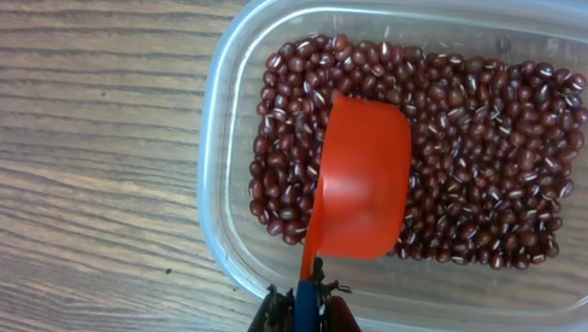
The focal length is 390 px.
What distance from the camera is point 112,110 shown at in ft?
0.702

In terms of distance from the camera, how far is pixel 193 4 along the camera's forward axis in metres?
0.202

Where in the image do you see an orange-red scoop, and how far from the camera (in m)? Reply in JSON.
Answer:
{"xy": [359, 192], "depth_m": 0.124}

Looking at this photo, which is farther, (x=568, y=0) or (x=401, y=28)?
(x=401, y=28)

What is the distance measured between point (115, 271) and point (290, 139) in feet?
0.449

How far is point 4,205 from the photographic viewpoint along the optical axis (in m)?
0.228

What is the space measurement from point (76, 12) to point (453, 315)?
254mm

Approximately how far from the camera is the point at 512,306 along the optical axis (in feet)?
0.648

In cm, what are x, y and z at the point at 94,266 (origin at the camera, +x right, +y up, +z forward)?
(-11.2, -5.6, 22.6)

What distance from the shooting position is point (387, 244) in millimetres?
133

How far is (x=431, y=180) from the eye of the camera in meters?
0.171

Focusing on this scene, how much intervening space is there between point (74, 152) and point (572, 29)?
23.5 cm

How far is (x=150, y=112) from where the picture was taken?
211 mm

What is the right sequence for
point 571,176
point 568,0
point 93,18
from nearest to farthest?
point 568,0 → point 571,176 → point 93,18

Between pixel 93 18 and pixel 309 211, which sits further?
pixel 93 18

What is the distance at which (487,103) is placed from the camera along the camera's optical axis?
161 millimetres

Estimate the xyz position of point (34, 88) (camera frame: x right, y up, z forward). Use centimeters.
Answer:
(-13.9, 4.1, 21.8)

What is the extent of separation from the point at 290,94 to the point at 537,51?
9.5 centimetres
